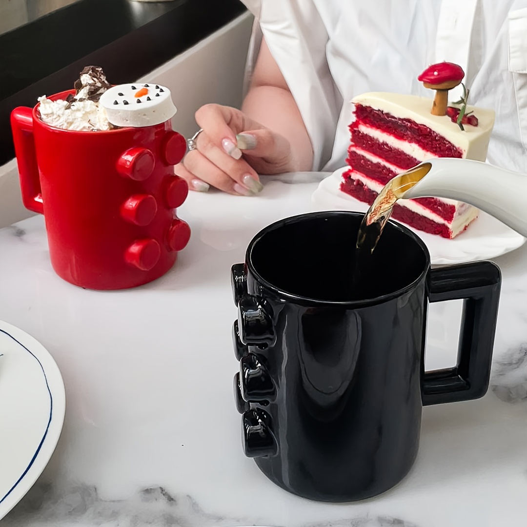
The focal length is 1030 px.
**What's your best estimate of how long the snowman marshmallow is?**
about 4.4 cm

**depth of the chocolate shaving located at (93,83)**
about 61.2 cm

**How long does the mug rim located at (327,302) measure from end to end?**
about 8.2 cm

